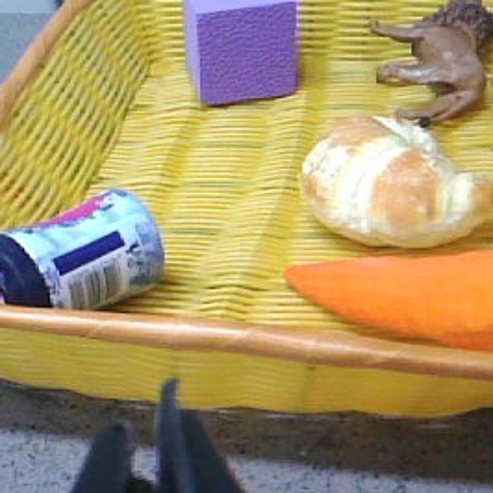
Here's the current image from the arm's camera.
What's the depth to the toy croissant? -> Estimated at 15.8 inches.
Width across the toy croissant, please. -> I'd estimate 3.0 inches.
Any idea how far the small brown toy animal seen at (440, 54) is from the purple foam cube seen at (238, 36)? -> Estimated: 4.6 inches.
